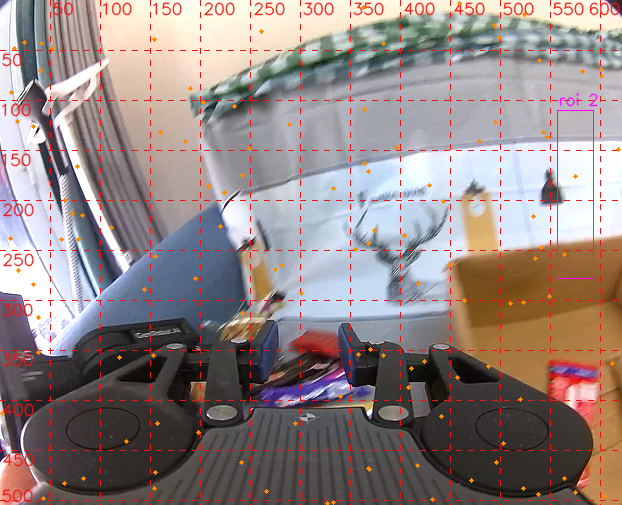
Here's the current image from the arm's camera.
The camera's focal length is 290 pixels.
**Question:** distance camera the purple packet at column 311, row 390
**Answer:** The photo places the purple packet at column 311, row 390 at a depth of 302 mm.

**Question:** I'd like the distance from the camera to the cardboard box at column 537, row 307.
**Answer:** The cardboard box at column 537, row 307 has a depth from the camera of 268 mm.

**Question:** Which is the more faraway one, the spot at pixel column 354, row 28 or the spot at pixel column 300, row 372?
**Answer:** Of the spot at pixel column 354, row 28 and the spot at pixel column 300, row 372, the one farther from the camera is the spot at pixel column 354, row 28.

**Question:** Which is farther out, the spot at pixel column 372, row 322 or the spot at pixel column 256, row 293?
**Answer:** Comparing the spot at pixel column 256, row 293 and the spot at pixel column 372, row 322, the more distant object is the spot at pixel column 256, row 293.

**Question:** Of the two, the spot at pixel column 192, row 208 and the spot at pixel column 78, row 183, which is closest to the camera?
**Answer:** Comparing how far the spot at pixel column 192, row 208 and the spot at pixel column 78, row 183 are from the camera, the nearer is the spot at pixel column 78, row 183.

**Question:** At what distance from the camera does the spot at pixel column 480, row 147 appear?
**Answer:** The distance from the camera to the spot at pixel column 480, row 147 is 423 mm.

